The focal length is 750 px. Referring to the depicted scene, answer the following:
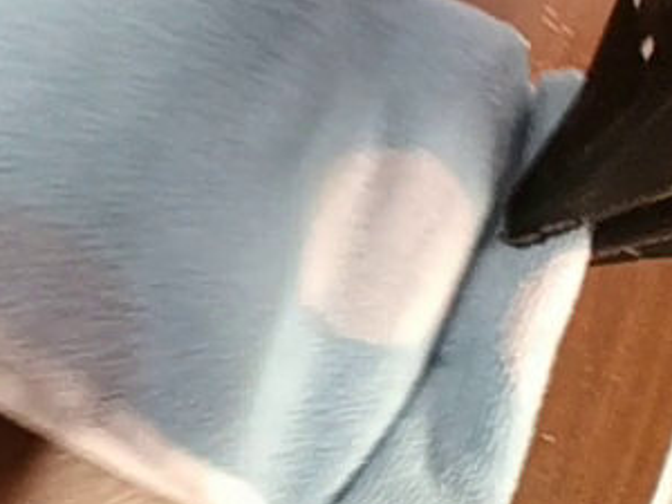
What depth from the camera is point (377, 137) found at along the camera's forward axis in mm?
174

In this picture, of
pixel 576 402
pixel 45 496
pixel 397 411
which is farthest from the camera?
pixel 576 402

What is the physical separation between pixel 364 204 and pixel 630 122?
64 mm

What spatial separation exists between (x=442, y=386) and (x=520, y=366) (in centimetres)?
1.9

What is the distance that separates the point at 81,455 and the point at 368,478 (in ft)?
0.201

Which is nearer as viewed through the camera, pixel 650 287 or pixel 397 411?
pixel 397 411

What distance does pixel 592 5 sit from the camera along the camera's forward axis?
0.259 meters

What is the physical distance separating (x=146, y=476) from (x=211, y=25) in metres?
0.095

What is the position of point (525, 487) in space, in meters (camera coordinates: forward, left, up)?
(0.217, -0.057, -0.072)

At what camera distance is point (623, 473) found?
25.0cm

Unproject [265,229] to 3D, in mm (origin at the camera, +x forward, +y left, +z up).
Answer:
(157, 15, 5)

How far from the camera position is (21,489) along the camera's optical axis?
0.132m

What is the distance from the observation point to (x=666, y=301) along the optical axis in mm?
273

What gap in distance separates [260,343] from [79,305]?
38 mm

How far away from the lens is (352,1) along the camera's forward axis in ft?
0.581

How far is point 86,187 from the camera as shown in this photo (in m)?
0.135

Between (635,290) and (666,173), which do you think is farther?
(635,290)

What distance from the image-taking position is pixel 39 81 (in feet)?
0.426

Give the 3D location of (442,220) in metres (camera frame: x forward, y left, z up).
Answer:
(0.178, -0.025, 0.007)

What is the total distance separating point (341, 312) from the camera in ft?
0.539

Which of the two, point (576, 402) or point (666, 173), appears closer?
point (666, 173)

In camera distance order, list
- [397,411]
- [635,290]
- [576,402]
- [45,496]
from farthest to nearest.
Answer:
[635,290], [576,402], [397,411], [45,496]

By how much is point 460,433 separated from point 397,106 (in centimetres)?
7.8
